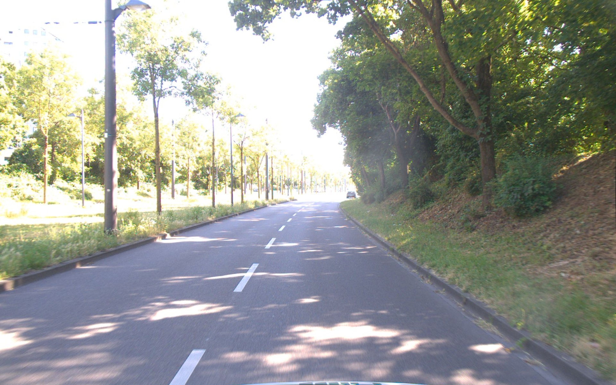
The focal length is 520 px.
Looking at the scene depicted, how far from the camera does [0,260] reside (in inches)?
331

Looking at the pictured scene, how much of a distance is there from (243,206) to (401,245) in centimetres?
2284

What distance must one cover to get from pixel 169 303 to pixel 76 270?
3562mm

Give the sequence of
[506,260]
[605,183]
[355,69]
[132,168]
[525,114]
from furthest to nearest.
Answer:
1. [132,168]
2. [525,114]
3. [355,69]
4. [605,183]
5. [506,260]

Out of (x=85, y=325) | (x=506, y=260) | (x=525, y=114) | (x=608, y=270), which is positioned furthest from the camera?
(x=525, y=114)

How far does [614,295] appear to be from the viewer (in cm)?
587

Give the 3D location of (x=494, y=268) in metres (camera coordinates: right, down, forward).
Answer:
(2.87, 1.19, 8.19)

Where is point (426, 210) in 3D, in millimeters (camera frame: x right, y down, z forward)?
(4177, 739, 18991)

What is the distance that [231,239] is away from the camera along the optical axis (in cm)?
1635

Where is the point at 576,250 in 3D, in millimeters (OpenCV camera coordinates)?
(4073, 903, 8014)

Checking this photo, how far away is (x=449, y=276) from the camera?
8.55 m

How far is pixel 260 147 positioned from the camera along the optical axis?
4893cm

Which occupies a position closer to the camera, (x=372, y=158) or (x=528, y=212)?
(x=528, y=212)

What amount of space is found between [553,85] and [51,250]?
14.1 metres

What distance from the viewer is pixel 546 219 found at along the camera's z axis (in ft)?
33.7

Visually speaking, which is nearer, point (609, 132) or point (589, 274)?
point (589, 274)

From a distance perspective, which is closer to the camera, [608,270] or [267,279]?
[608,270]

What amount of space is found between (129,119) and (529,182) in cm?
3377

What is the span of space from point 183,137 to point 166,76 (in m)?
42.4

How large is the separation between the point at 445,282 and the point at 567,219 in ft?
9.73

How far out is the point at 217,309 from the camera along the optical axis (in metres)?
6.70

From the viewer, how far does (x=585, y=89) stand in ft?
51.7

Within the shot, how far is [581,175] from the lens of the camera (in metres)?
12.3
